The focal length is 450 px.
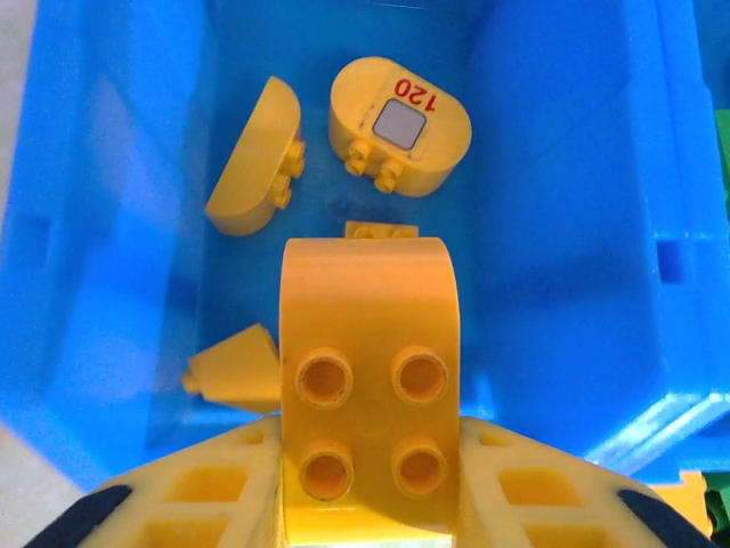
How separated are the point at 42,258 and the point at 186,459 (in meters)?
0.052

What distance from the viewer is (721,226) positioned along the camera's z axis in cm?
10.8

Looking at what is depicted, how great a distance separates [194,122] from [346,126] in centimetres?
6.3

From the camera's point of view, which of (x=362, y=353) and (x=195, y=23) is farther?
(x=195, y=23)

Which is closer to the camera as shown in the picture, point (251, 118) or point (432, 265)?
point (432, 265)

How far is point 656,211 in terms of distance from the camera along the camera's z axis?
10.7cm

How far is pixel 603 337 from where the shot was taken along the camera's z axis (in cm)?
11.9

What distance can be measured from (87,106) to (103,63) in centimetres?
1.5

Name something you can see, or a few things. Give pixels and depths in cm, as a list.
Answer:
- yellow arched brick [367,331]: 7.6 cm
- blue tray [103,228]: 11.0 cm

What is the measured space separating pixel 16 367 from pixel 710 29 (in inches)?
13.08

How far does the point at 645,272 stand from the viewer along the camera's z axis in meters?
0.106

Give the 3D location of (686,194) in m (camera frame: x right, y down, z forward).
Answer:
(0.079, -0.019, 0.109)

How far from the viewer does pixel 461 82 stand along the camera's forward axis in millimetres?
229

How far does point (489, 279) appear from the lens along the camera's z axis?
0.197 meters

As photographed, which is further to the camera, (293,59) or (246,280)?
(293,59)

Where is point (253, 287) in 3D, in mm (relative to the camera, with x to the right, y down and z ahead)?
(-50, 6, 200)

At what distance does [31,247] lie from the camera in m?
0.089

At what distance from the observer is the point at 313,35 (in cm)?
22.3
